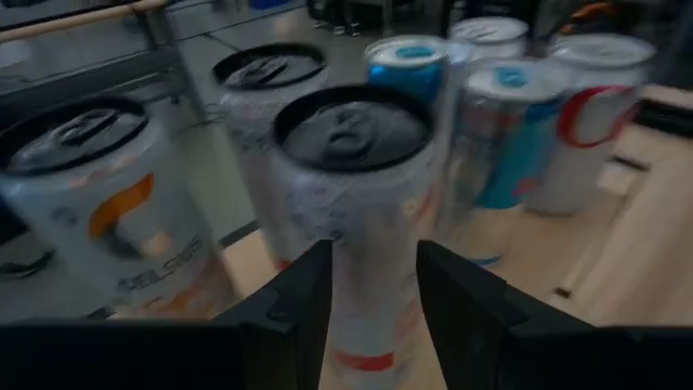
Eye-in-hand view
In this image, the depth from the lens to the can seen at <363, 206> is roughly 3.9 inches.
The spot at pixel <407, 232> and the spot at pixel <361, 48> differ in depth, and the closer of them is the spot at pixel <407, 232>.
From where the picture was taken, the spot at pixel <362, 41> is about 136.7 inches away.
